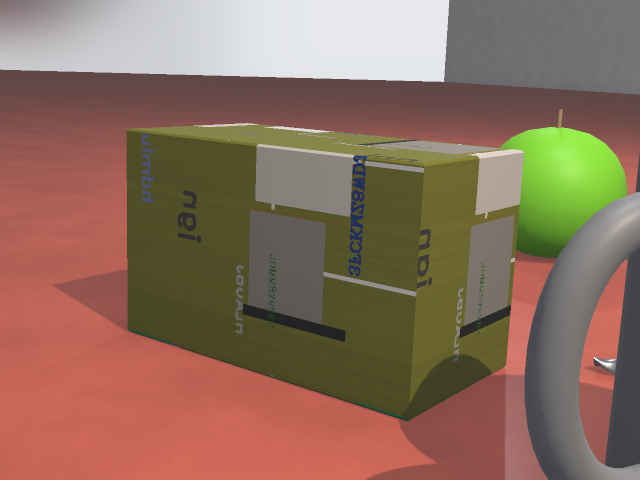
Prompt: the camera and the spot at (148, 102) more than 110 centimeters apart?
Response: yes

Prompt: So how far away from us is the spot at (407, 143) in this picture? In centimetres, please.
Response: ~31 centimeters

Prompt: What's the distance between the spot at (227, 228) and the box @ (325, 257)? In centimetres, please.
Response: ~4 centimeters

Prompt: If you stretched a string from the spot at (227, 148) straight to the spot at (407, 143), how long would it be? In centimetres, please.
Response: ~6 centimeters

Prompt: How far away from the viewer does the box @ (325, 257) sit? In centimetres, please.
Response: ~27 centimeters

